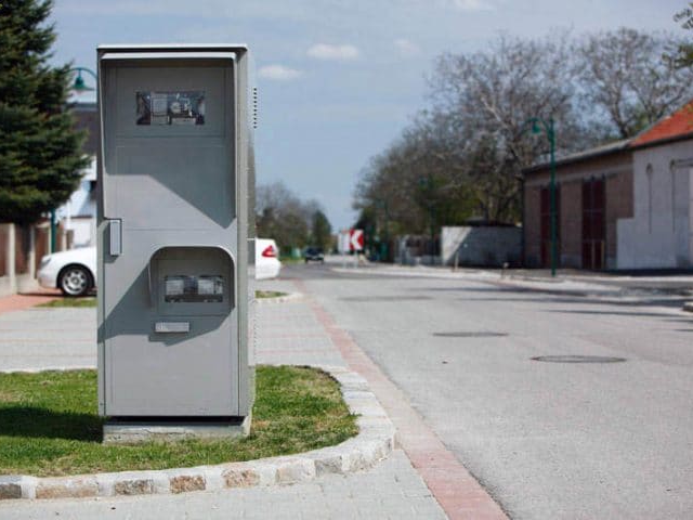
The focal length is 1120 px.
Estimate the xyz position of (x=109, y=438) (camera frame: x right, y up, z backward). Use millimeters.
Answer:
(-1579, -1189, -7510)

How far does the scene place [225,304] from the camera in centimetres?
746

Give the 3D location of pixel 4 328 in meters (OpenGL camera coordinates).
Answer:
(-5.87, -1.18, -19.34)

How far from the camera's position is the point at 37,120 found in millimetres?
30110

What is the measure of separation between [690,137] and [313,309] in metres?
32.7

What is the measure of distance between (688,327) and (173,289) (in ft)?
44.6

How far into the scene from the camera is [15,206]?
1191 inches

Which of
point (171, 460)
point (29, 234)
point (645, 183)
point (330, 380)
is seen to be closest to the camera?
point (171, 460)

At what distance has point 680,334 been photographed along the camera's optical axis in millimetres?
17574

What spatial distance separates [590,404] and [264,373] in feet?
11.6

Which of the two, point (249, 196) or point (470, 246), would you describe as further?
point (470, 246)

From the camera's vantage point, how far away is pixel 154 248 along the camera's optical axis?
737 centimetres

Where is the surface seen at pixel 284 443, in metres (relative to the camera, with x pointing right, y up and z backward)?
(-0.42, -1.23, -7.53)

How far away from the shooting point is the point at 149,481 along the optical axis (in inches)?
255

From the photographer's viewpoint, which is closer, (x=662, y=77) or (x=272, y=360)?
(x=272, y=360)

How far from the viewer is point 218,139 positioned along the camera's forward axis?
7.44 m

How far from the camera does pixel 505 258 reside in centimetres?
7877

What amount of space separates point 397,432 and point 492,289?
25.8m

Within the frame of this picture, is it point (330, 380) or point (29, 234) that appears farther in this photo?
point (29, 234)

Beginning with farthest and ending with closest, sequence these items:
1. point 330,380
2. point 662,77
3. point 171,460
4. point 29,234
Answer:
point 662,77 > point 29,234 > point 330,380 > point 171,460

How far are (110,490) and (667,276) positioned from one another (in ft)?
133

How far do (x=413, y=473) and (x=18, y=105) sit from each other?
24.9 m

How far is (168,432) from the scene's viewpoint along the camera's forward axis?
7512mm
